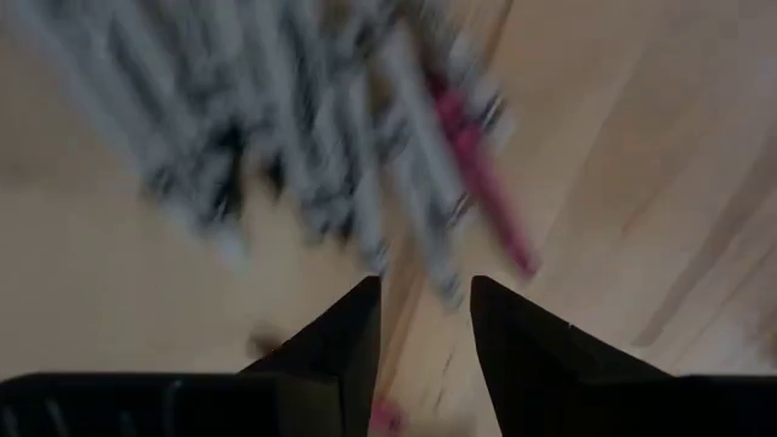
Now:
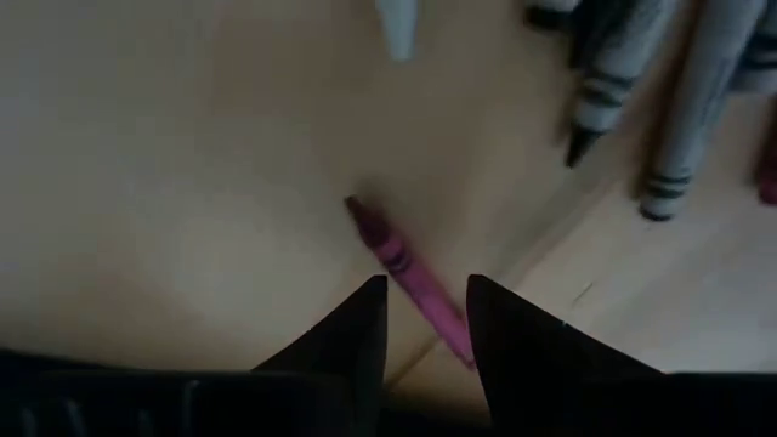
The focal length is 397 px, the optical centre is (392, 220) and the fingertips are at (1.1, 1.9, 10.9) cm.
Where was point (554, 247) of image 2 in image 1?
[407, 334]
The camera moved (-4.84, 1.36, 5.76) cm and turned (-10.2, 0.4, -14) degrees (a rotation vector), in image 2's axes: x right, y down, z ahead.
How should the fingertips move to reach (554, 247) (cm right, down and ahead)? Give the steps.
In image 1: (407, 334)
Lens distortion: small
With the camera's turn undone = (407, 334) rotated by (10.2, -0.4, 14) degrees = (385, 261)
Shift in x = 385 - 554 = -169 px
Pixels from centre = 385 - 392 = -7 px
Depth = (focal length * move right - pixels from centre * move ahead) / shift = (397 * (-4.84) - (-7) * 5.76) / (-169) = (-1921.48 - (-40.32)) / (-169) = -1881.16 / (-169) = 11.1 cm
Right of the camera = (x - centre x) * depth / focal length = (554 - 392) * 11.1 / 397 = 4.5 cm
Down from the camera = (y - centre y) * depth / focal length = (247 - 220) * 11.1 / 397 = 0.8 cm
Offset = (right, down, depth) - fingertips = (4.5, 0.8, 11.1) - (1.1, 1.9, 10.9) = (3.4, -1.1, 0.2) cm
Is that point where the fingertips would close? maybe
